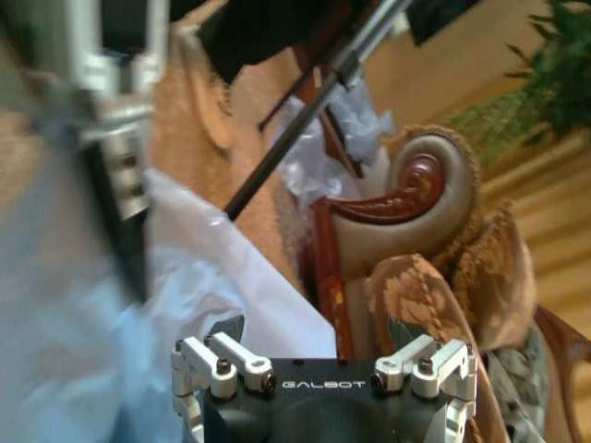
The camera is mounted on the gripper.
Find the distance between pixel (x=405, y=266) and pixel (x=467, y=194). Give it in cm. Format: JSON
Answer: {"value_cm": 26.0}
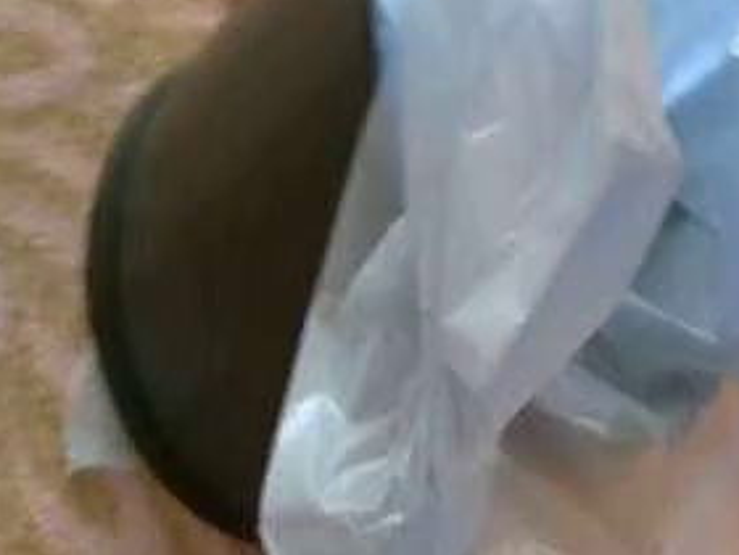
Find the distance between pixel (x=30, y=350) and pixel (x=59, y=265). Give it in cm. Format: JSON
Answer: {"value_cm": 3.5}
